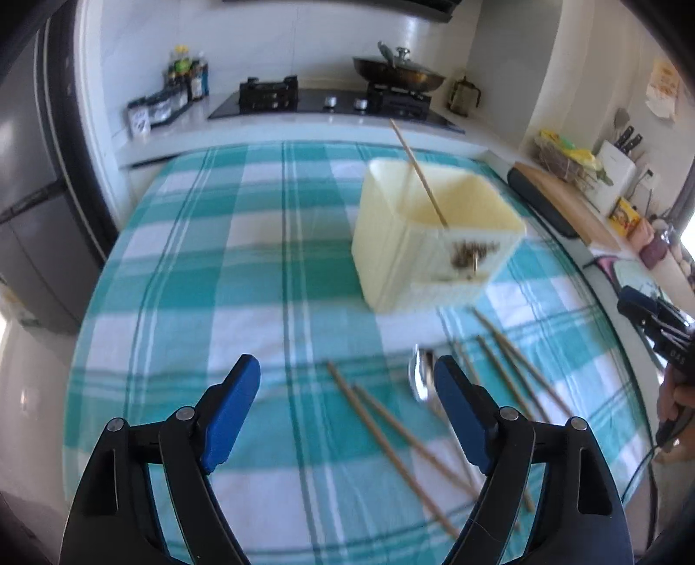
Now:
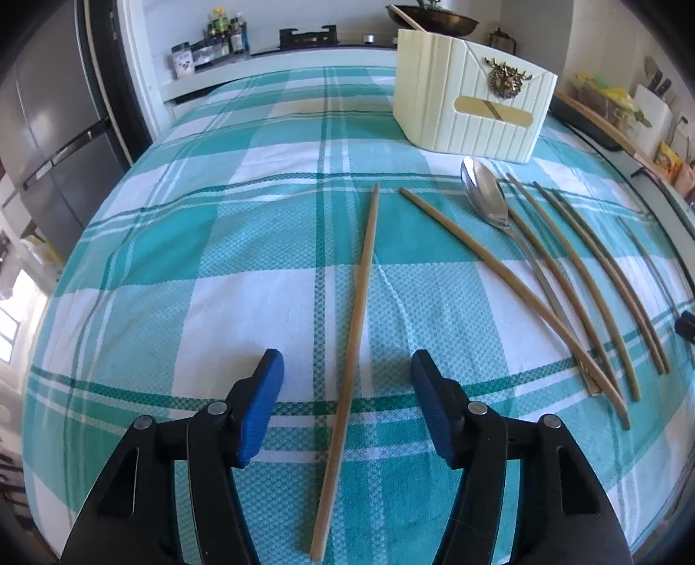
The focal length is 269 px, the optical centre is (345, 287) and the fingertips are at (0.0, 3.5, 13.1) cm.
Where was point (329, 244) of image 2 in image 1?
[305, 451]
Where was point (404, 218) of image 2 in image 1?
[359, 418]
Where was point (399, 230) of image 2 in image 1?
[355, 432]
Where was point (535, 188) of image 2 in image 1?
[477, 343]
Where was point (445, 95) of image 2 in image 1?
[406, 277]
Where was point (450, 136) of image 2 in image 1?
[406, 303]
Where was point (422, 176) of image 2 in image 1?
[375, 362]
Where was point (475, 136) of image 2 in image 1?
[431, 298]
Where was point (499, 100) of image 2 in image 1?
[459, 273]
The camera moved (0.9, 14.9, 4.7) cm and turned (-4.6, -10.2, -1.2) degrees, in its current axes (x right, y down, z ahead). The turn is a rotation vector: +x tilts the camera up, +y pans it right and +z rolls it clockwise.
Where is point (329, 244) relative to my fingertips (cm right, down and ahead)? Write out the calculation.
Match in image 1: (305, 451)
Lens distortion: too large to triangulate
Estimated depth ≈ 16.5 cm
Right of the camera = (x − centre x) × depth / focal length = (329 − 345) × 16.5 / 269 = -1.0 cm
Down from the camera = (y − centre y) × depth / focal length = (244 − 287) × 16.5 / 269 = -2.6 cm
From the fingertips = (right, down, depth) − fingertips = (-1.0, -2.6, 16.5) − (0.0, 3.5, 13.1) = (-1.0, -6.1, 3.4) cm
Would closing now pinch that exact spot? no
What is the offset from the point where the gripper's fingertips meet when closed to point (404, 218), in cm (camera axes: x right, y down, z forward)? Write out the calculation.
Match in image 1: (359, 418)
Lens distortion: too large to triangulate
Estimated depth ≈ 17.9 cm
Right of the camera ≈ 4.1 cm
Down from the camera ≈ -4.8 cm
From the fingertips = (right, down, depth) − fingertips = (4.1, -4.8, 17.9) − (0.0, 3.5, 13.1) = (4.1, -8.3, 4.8) cm
Would closing now pinch that exact spot? no
